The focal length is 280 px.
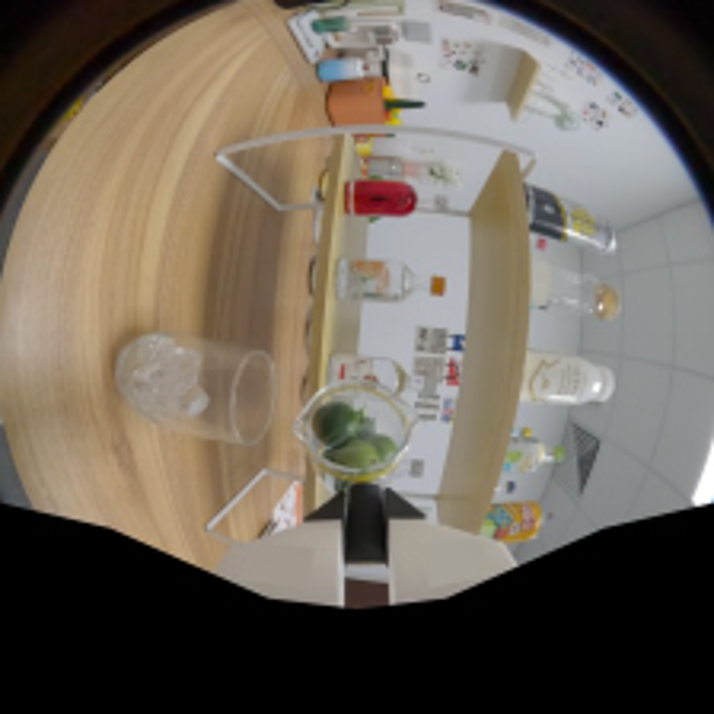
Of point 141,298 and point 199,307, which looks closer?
point 141,298

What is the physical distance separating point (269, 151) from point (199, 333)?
0.309 metres

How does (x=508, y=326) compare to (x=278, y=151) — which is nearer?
(x=508, y=326)

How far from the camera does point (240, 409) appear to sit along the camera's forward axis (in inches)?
7.65

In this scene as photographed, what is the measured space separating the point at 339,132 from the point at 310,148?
38.9cm

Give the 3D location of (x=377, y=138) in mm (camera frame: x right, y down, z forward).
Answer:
(56, -603, 579)

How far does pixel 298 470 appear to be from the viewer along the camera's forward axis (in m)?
0.683

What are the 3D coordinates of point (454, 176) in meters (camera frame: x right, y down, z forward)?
(0.511, -0.962, 1.170)

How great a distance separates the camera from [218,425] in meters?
0.144

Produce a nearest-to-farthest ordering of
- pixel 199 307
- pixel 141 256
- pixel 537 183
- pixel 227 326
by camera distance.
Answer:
pixel 141 256, pixel 199 307, pixel 227 326, pixel 537 183

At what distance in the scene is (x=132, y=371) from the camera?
0.149 m

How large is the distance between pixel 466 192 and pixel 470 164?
0.381 m

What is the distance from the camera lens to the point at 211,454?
316 millimetres

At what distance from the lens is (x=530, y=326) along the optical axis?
1.886 metres

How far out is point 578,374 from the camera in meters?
0.207

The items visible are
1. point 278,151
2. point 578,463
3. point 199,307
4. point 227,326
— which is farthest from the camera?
point 578,463

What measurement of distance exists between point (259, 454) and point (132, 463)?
0.958ft

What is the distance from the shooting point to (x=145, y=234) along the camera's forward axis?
171 millimetres

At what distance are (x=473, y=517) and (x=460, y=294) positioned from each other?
1.944m

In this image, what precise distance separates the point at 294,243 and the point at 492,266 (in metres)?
0.389

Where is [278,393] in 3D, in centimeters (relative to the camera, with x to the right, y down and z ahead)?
(-15.3, 6.8, 52.7)

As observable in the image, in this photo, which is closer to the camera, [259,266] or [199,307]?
[199,307]

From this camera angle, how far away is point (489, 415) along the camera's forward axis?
9.79 inches
